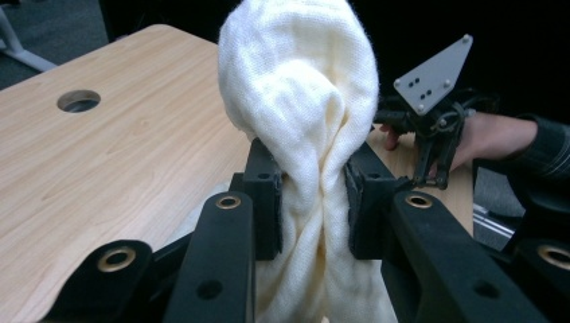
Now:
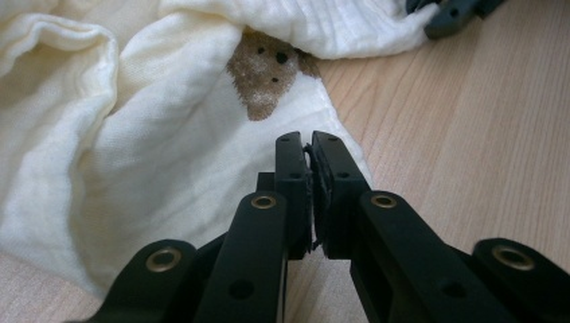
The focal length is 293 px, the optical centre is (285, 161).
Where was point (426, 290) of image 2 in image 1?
on the gripper
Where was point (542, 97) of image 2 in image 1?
hidden
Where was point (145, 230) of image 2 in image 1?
out of view
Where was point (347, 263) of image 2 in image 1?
on the gripper
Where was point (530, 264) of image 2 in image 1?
on the gripper
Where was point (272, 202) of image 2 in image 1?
on the gripper
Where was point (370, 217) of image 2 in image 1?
on the gripper
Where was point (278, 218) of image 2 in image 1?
on the gripper
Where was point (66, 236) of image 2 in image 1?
out of view
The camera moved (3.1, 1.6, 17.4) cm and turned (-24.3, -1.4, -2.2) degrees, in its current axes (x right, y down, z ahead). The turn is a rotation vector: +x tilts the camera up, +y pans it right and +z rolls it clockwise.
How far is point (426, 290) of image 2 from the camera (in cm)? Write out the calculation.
Same point in image 1: it moves with the camera, so can't triangulate
Depth by eye ≈ 4.8 cm
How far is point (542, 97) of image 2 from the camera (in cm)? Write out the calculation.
Same point in image 1: hidden, so can't triangulate
Depth by eye ≈ 14.5 cm
